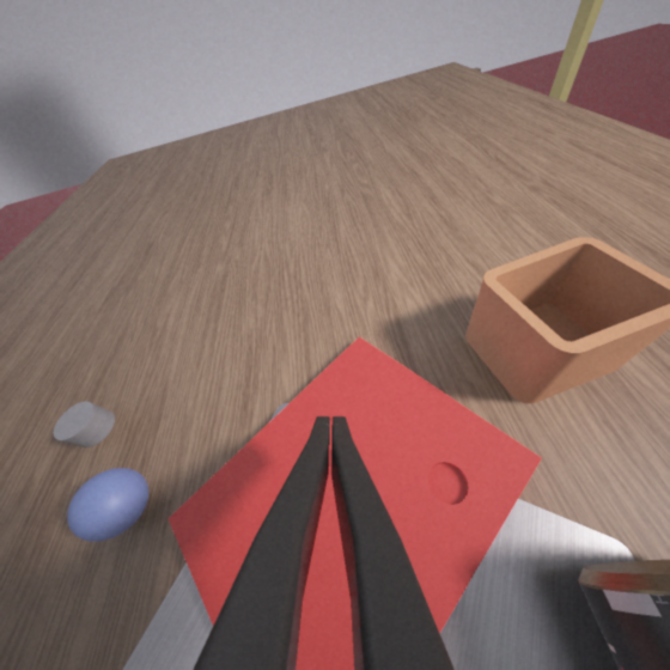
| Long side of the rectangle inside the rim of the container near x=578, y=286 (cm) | 7.2 |
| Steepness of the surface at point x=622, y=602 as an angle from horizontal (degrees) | 69 |
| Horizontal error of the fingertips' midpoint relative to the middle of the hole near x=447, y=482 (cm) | 6.4 |
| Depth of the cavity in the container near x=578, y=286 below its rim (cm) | 6.0 |
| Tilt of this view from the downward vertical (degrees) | 39 |
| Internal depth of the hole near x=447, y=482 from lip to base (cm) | 0.5 |
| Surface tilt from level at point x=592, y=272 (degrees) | 90 |
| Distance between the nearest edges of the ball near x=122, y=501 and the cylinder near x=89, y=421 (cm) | 5.7 |
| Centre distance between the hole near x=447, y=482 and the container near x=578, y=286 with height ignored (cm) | 13.4 |
